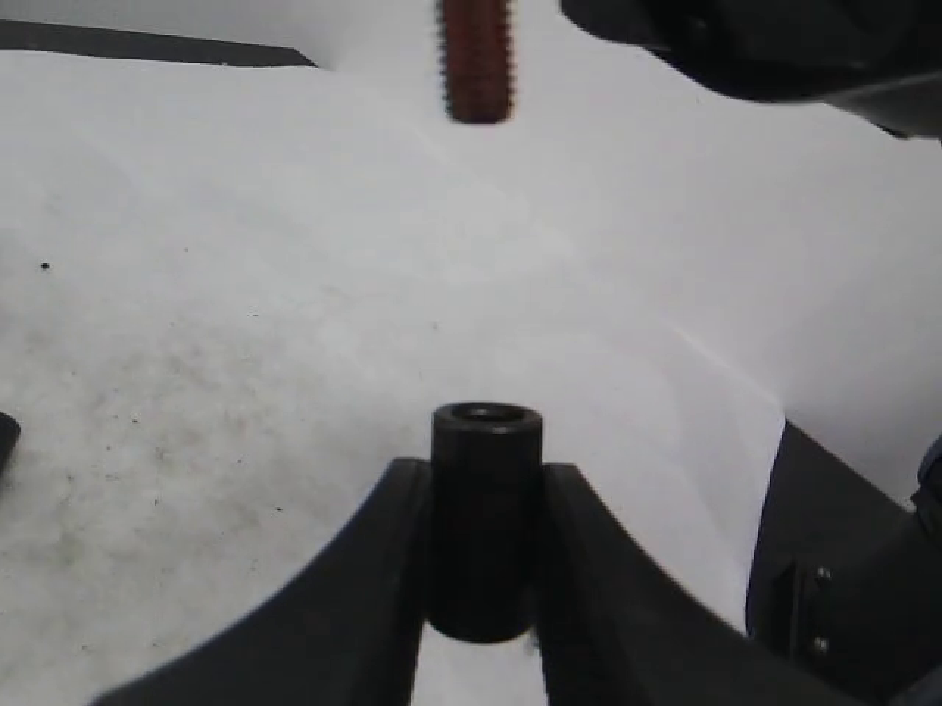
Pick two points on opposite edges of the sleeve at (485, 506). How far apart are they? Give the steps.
Actual size ~ 3.5 cm
Endpoints: (484, 642), (487, 402)
Apparent size = sqrt((487 - 484)**2 + (642 - 402)**2) = 240 px
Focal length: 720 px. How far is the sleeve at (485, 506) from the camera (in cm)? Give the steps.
Distance = focal length * actual size / apparent size = 720 * 3.5 / 240 = 10.5 cm
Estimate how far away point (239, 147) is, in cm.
56.1
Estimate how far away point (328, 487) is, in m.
0.33
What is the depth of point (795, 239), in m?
0.65
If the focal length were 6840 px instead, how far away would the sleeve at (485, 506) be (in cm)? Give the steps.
Distance = focal length * actual size / apparent size = 6840 * 3.5 / 240 = 99.8 cm
